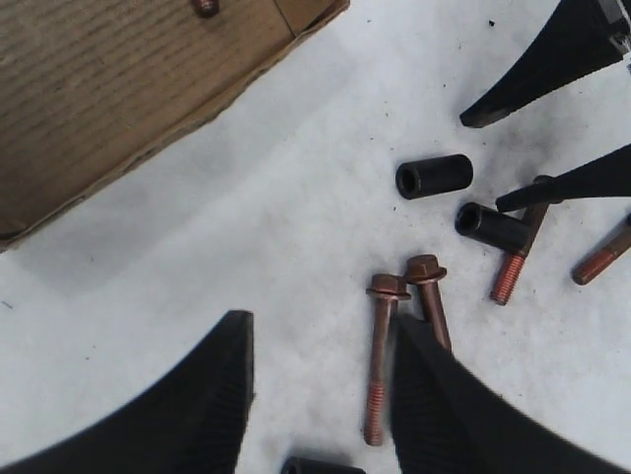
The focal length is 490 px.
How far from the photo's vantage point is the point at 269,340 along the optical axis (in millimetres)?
197

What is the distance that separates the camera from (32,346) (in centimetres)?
16.1

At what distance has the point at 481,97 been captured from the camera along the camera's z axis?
0.754 feet

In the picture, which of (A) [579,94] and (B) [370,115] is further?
(A) [579,94]

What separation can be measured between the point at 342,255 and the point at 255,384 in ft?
0.21

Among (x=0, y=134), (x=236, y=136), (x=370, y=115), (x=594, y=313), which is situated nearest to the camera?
(x=0, y=134)

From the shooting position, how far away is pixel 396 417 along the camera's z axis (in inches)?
4.21

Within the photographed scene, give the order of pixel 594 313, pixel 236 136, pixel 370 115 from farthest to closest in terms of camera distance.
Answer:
1. pixel 594 313
2. pixel 370 115
3. pixel 236 136

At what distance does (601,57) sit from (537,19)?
0.09 m

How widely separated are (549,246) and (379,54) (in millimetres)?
142

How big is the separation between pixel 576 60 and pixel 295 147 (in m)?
0.12

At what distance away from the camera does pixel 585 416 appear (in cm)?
27.7

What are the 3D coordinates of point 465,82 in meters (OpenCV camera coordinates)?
(0.077, -0.068, 0.251)

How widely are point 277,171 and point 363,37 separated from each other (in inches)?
3.04

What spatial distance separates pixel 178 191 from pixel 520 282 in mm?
183

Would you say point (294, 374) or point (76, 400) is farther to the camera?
point (294, 374)

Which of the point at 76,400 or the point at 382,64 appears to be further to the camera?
the point at 382,64

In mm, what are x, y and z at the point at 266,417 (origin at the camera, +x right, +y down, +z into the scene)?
(-20, 80, 195)

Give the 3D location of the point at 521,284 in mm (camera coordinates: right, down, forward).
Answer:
(109, 37, 261)

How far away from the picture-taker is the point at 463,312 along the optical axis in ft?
0.80

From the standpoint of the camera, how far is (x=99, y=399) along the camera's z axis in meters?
0.17

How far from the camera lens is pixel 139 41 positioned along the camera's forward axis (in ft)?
0.58

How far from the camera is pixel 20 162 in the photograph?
0.523 feet
